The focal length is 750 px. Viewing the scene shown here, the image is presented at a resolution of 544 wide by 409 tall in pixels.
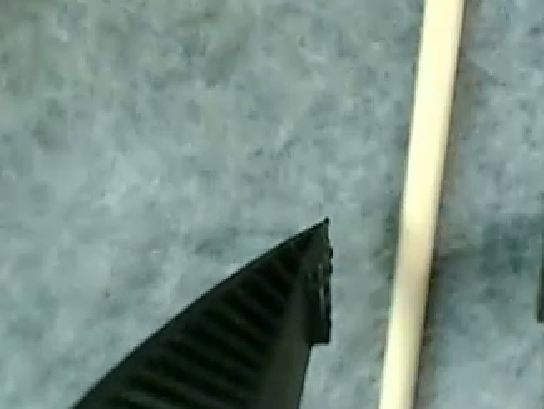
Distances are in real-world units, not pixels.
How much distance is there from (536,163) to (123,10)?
76 mm

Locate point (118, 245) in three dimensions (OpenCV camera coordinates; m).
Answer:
(-0.029, 0.007, 0.150)

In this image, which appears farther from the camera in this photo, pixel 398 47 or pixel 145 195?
pixel 145 195

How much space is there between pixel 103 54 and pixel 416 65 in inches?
2.16

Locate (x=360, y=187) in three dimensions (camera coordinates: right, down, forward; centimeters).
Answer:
(1.6, -0.3, 13.3)

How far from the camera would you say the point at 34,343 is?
16.5 cm

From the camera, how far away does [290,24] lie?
123mm

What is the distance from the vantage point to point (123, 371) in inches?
3.77

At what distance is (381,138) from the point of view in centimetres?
12.8

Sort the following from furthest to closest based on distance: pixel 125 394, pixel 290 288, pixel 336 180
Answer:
1. pixel 336 180
2. pixel 290 288
3. pixel 125 394

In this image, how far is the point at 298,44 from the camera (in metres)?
0.124

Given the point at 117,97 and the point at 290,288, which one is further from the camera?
the point at 117,97

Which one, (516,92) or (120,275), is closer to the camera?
(516,92)

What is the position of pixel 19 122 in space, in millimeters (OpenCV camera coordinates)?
(-46, -15, 145)

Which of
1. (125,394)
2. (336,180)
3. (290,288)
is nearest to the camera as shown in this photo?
(125,394)

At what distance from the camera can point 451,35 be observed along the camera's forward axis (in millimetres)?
118

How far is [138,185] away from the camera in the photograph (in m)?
0.143

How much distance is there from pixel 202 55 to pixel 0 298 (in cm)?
6.9

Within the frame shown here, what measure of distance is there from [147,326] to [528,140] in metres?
0.083

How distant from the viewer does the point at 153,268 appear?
0.492 ft

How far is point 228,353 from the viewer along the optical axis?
0.331ft

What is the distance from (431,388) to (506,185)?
0.155 feet

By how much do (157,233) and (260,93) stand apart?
1.39 inches
